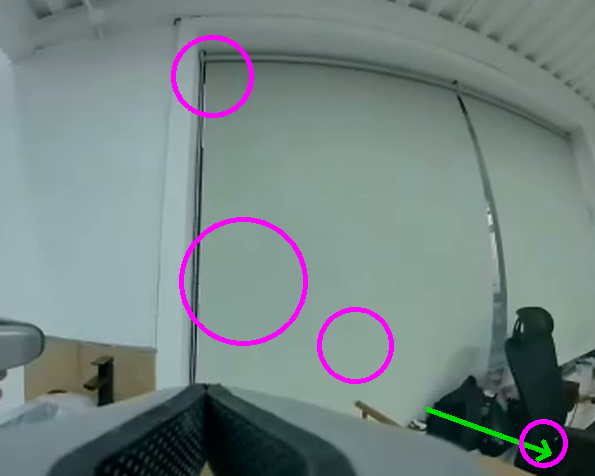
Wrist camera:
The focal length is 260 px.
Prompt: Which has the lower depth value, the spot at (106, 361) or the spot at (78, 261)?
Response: spot at (106, 361)

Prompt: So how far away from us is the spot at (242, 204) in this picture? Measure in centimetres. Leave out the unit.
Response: 117.5

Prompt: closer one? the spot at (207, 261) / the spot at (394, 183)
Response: spot at (207, 261)

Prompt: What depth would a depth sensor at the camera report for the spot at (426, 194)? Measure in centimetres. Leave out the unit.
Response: 148.7

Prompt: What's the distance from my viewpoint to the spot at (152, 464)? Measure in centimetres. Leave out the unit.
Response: 4.8

